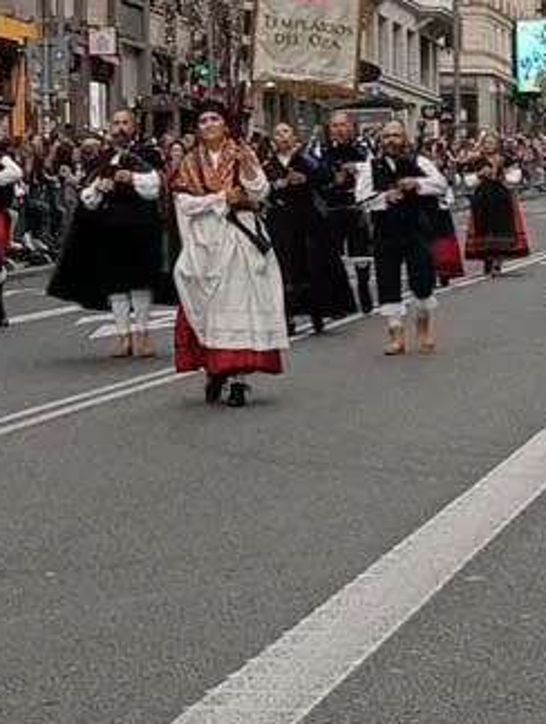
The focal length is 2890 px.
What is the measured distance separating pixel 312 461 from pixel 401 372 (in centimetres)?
543

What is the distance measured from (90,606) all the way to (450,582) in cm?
124

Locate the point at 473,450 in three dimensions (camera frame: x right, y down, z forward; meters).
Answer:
(0.93, 0.41, 13.54)

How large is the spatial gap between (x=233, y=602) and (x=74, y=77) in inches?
1620

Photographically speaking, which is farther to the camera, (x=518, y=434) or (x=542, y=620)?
(x=518, y=434)

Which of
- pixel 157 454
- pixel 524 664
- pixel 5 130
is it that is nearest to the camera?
pixel 524 664

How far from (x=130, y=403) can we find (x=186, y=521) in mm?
5272

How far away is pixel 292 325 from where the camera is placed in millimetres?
24171

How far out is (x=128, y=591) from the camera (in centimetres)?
927

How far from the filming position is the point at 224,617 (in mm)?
8732

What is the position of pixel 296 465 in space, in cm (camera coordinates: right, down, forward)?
(10, 46, 1300)

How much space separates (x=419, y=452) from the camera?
13.5 m

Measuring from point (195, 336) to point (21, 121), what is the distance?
106ft

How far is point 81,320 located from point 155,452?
35.7 feet

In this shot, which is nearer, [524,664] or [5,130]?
[524,664]

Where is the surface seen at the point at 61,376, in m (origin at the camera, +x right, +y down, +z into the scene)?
(-1.33, 0.09, 18.20)

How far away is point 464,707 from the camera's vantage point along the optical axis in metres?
7.41

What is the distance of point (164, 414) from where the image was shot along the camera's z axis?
15579 mm

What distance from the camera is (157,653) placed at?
813 cm

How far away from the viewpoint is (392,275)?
66.8ft

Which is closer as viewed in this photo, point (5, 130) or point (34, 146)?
point (34, 146)

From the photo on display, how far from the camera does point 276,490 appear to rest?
1204cm

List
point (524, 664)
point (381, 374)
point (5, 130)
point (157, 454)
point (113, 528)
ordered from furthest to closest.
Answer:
point (5, 130) → point (381, 374) → point (157, 454) → point (113, 528) → point (524, 664)
